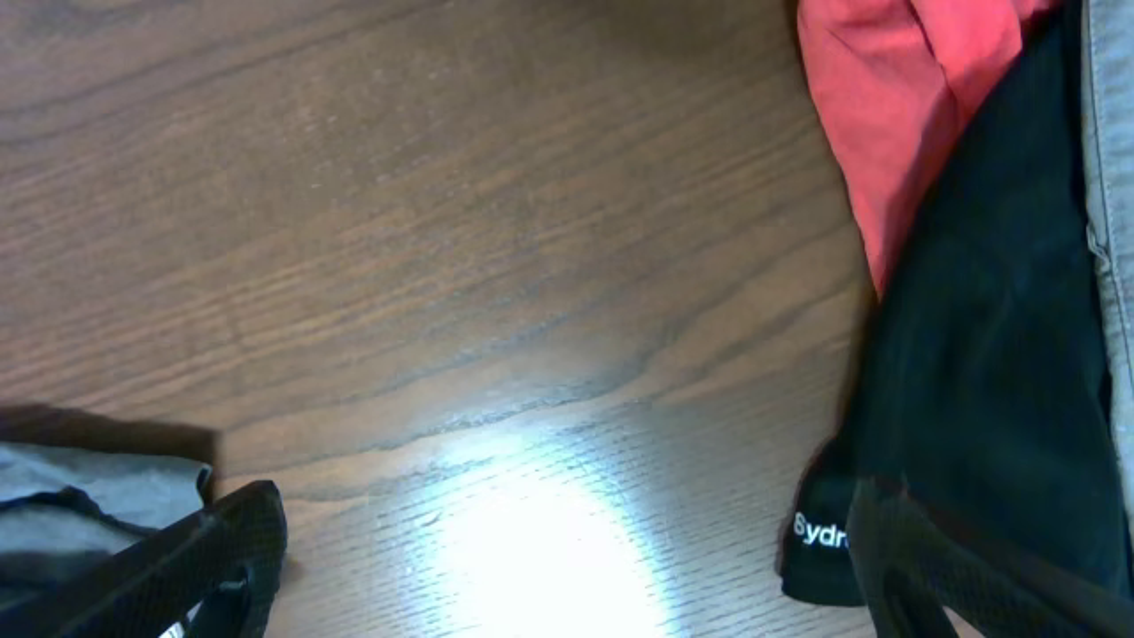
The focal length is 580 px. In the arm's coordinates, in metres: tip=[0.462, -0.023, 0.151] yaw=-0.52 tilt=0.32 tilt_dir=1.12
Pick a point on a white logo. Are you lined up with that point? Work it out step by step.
White logo: pixel (828, 534)
Spot straight below the gripper: (572, 357)
Gap right in the image ~ 0.113 m
Gap up in the image ~ -0.076 m
Image right, in the arm's axes = (cos(yaw), sin(yaw)) = (cos(-0.52), sin(-0.52)) = (0.868, -0.497)
Image up, in the arm's axes = (-sin(yaw), cos(yaw)) = (0.497, 0.868)
Move = gap right * image right + gap up * image up = 0.113 * (0.868, -0.497) + (-0.076) * (0.497, 0.868) = (0.060, -0.122) m
Target = tip + move = (0.462, -0.023) + (0.060, -0.122) = (0.522, -0.145) m
Length of the move = sqrt(0.060**2 + (-0.122)**2) = 0.136 m
Lined up (within 0.02 m)? 0.136 >= 0.02, so no
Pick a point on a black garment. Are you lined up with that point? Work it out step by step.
Black garment: pixel (978, 427)
Spot straight below the gripper: (572, 357)
Gap right in the image ~ 0.167 m
Gap up in the image ~ -0.024 m
Image right, in the arm's axes = (cos(yaw), sin(yaw)) = (cos(-0.52), sin(-0.52)) = (0.868, -0.497)
Image up, in the arm's axes = (-sin(yaw), cos(yaw)) = (0.497, 0.868)
Move = gap right * image right + gap up * image up = 0.167 * (0.868, -0.497) + (-0.024) * (0.497, 0.868) = (0.133, -0.104) m
Target = tip + move = (0.462, -0.023) + (0.133, -0.104) = (0.595, -0.127) m
Length of the move = sqrt(0.133**2 + (-0.104)**2) = 0.169 m
Lined up (within 0.02 m)? 0.169 >= 0.02, so no
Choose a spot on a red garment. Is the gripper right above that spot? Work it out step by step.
Red garment: pixel (908, 59)
Spot straight below the gripper: (572, 357)
Gap right in the image ~ 0.131 m
Gap up in the image ~ 0.122 m
Image right, in the arm's axes = (cos(yaw), sin(yaw)) = (cos(-0.52), sin(-0.52)) = (0.868, -0.497)
Image up, in the arm's axes = (-sin(yaw), cos(yaw)) = (0.497, 0.868)
Move = gap right * image right + gap up * image up = 0.131 * (0.868, -0.497) + 0.122 * (0.497, 0.868) = (0.174, 0.041) m
Target = tip + move = (0.462, -0.023) + (0.174, 0.041) = (0.636, 0.018) m
Length of the move = sqrt(0.174**2 + 0.041**2) = 0.179 m
Lined up (within 0.02 m)? 0.179 >= 0.02, so no
